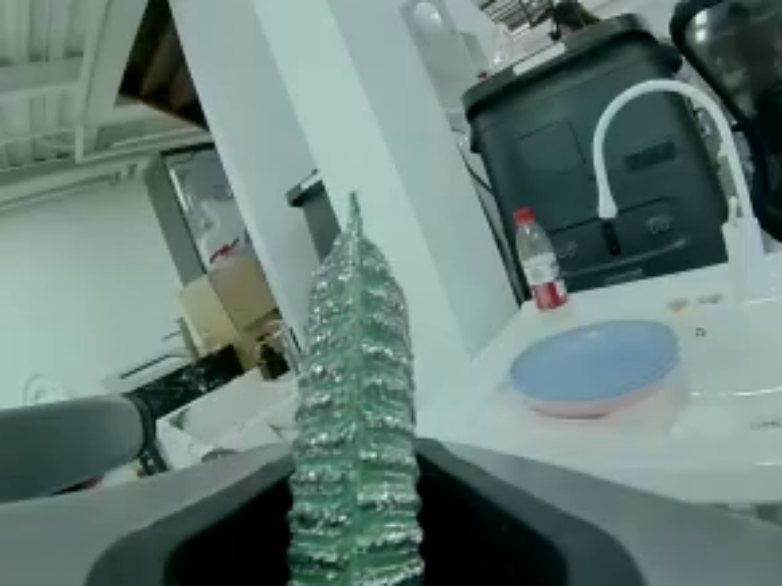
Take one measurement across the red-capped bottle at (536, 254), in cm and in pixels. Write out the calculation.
Real size ~ 19.6 cm
Edges: (521, 209), (554, 309)
Apparent size = sqrt((554 - 521)**2 + (309 - 209)**2) = 105 px
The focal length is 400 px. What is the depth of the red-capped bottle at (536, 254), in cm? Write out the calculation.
Depth = focal length * real size / apparent size = 400 * 19.6 / 105 = 74.7 cm
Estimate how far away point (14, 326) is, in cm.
279.1
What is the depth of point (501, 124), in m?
1.007
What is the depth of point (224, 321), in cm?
162.3
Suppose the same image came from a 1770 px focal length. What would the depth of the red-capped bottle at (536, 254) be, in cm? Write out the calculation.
Depth = focal length * real size / apparent size = 1770 * 19.6 / 105 = 330.4 cm
